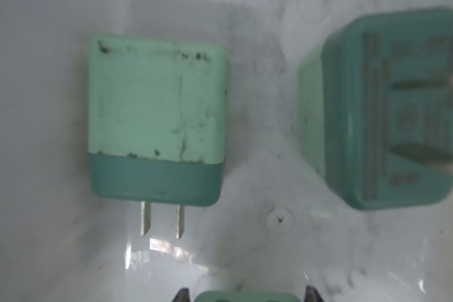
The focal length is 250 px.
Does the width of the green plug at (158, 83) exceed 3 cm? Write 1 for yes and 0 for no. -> 1
